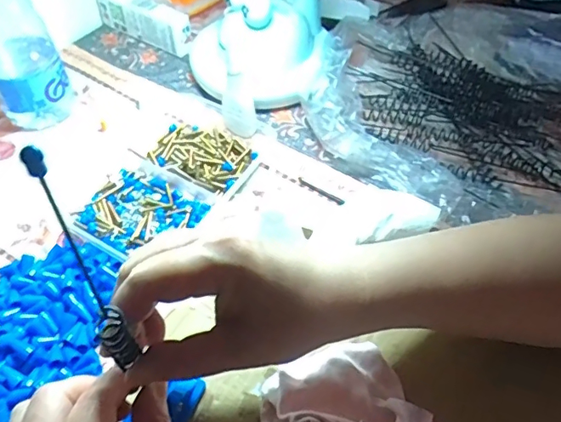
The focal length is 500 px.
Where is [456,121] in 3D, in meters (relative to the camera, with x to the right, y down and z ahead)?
(0.162, -0.082, 0.455)

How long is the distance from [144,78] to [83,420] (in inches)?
15.06

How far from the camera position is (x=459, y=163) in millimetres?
428

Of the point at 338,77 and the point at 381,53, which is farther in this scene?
the point at 381,53

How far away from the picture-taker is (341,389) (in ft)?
0.980

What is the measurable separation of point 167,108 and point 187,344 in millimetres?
311

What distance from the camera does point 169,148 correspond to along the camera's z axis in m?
0.432

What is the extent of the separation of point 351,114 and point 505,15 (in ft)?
0.691

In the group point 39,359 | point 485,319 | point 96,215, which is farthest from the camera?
point 96,215

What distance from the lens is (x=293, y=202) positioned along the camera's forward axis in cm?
41.1

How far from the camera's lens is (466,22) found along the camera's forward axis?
52.9 centimetres

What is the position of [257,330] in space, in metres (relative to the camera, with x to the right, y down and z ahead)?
(-0.010, 0.055, 0.227)

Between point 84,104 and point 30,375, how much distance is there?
28.2 cm

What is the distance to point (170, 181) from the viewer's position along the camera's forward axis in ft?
1.328

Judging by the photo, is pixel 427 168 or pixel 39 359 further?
pixel 427 168

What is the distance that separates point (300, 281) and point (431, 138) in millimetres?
274

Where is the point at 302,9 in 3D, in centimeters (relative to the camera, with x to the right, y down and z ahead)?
(2.2, -20.1, 49.7)

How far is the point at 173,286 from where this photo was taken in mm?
215

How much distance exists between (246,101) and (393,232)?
0.178 metres

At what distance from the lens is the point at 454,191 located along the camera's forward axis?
38.3 centimetres

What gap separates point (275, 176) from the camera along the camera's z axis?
428 mm

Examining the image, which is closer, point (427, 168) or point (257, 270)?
point (257, 270)

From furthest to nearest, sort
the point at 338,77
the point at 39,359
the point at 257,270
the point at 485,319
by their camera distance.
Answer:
1. the point at 338,77
2. the point at 39,359
3. the point at 485,319
4. the point at 257,270
